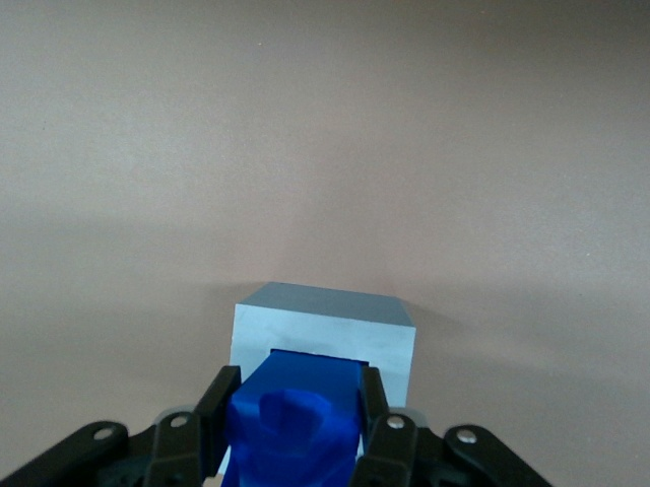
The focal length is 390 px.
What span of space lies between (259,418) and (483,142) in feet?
0.736

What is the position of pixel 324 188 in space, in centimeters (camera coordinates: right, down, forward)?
(-0.3, -3.8, 26.7)

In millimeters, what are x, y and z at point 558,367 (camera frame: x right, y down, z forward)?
(157, 85, 266)

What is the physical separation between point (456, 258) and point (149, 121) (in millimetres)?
231

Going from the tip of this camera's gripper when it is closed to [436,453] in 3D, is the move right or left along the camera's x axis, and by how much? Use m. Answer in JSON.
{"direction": "right", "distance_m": 0.037}

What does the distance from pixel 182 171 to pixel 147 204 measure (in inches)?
1.32

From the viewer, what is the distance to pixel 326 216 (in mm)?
268

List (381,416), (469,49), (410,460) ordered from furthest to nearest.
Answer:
(469,49) → (381,416) → (410,460)

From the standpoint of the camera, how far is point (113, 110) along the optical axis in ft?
0.887

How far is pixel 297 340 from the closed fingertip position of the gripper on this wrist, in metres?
0.039

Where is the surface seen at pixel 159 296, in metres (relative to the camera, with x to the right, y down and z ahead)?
(-0.119, 0.037, 0.274)

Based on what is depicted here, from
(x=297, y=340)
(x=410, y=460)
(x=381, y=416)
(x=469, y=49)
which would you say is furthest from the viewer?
(x=469, y=49)

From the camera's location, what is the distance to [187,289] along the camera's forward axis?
0.273 metres

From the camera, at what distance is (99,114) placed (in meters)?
0.271

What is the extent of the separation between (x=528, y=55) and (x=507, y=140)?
0.058m

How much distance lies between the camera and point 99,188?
0.895ft

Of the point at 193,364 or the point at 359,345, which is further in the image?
the point at 193,364

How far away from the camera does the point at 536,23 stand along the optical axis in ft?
0.848

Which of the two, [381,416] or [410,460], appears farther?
[381,416]

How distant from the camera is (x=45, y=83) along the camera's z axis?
0.891 feet

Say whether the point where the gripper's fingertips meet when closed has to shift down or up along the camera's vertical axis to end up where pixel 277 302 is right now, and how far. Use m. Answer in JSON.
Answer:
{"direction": "up", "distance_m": 0.022}

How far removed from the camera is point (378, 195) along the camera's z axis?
0.872ft

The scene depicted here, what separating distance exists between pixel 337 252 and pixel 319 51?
0.449 ft

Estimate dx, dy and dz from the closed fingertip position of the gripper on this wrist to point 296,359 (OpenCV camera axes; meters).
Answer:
(-0.006, -0.001, 0.023)

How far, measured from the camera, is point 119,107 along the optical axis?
10.64 inches

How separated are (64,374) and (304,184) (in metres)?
0.220
